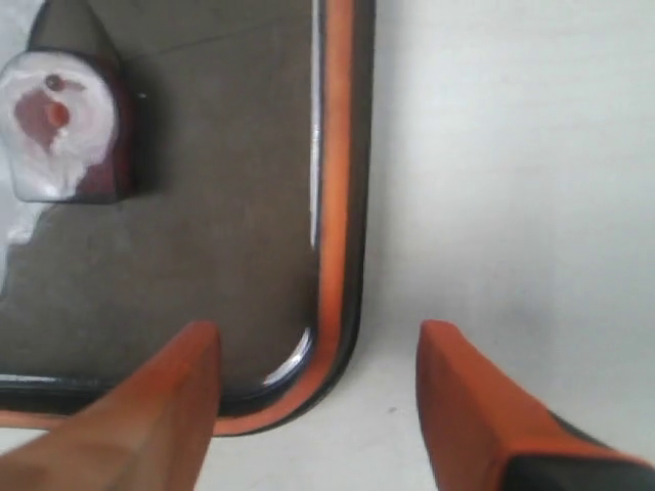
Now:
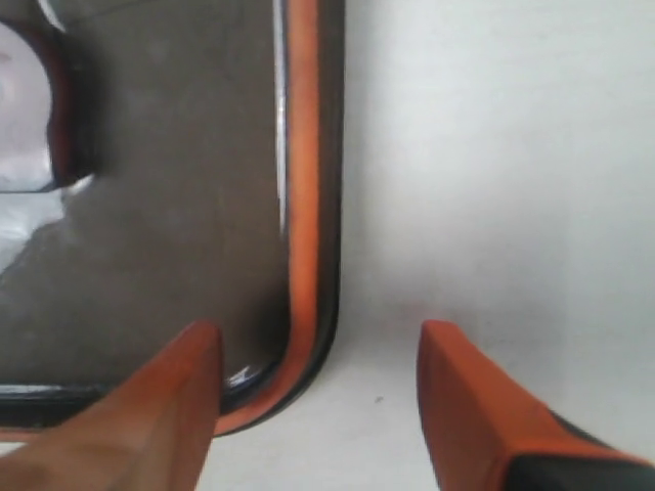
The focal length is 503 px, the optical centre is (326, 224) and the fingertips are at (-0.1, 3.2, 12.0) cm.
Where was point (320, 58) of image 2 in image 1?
[352, 100]
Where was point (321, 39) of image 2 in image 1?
[354, 83]
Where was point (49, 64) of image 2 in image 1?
[117, 93]
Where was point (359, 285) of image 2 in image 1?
[379, 300]
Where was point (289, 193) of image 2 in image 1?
[321, 213]
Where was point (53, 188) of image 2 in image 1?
[113, 202]
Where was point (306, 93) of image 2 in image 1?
[339, 129]
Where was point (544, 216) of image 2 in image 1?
[541, 236]
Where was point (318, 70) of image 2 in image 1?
[350, 110]
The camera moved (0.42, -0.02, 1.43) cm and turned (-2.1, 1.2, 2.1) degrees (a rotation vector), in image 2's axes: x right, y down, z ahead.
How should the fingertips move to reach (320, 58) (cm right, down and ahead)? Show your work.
Match in image 1: (352, 100)
Lens distortion: small, but there's too little parallax to triangulate reliably
Depth by eye ≈ 10.9 cm
Right of the camera = (x − centre x) × depth ÷ focal length = (320 − 326) × 10.9 ÷ 503 = -0.1 cm
Down from the camera = (y − centre y) × depth ÷ focal length = (58 − 224) × 10.9 ÷ 503 = -3.6 cm
From the fingertips = (right, down, depth) − fingertips = (-0.1, -3.6, 10.9) − (-0.1, 3.2, 12.0) = (0.0, -6.8, -1.1) cm
Between the fingers? no
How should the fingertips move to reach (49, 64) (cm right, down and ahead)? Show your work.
Match in image 1: (117, 93)
Lens distortion: small
Without the rotation = (117, 93) rotated by (2.1, -1.2, -2.1) degrees = (97, 80)
Parallax in x = 97 − 49 = 48 px
Pixels from centre = 97 − 326 = -229 px
Depth = (focal length × move right − pixels from centre × move ahead) ÷ parallax = (503 × 0.42 − (-229) × 1.43) ÷ 48 = (211.26 − (-327.47)) ÷ 48 = 538.73 ÷ 48 = 11.2 cm
Right of the camera = (x − centre x) × depth ÷ focal length = (49 − 326) × 11.2 ÷ 503 = -6.2 cm
Down from the camera = (y − centre y) × depth ÷ focal length = (64 − 224) × 11.2 ÷ 503 = -3.6 cm
From the fingertips = (right, down, depth) − fingertips = (-6.2, -3.6, 11.2) − (-0.1, 3.2, 12.0) = (-6.1, -6.8, -0.8) cm
Between the fingers? no
